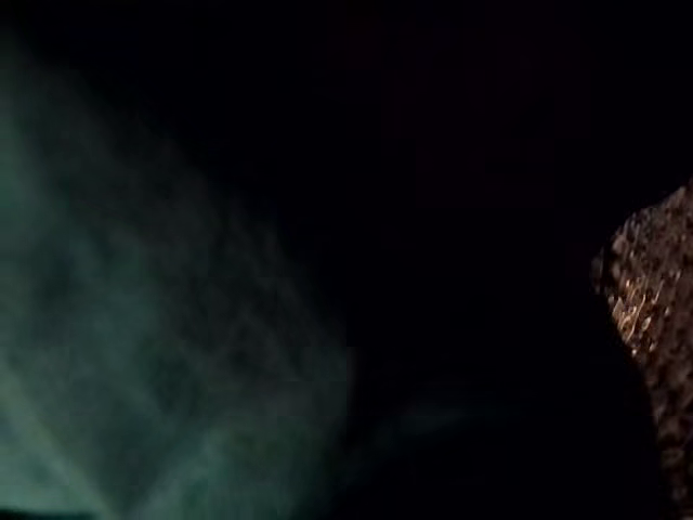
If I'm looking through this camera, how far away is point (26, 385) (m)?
0.071
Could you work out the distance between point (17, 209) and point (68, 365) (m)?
0.036
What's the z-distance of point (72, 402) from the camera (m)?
0.075
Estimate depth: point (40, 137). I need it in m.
0.059
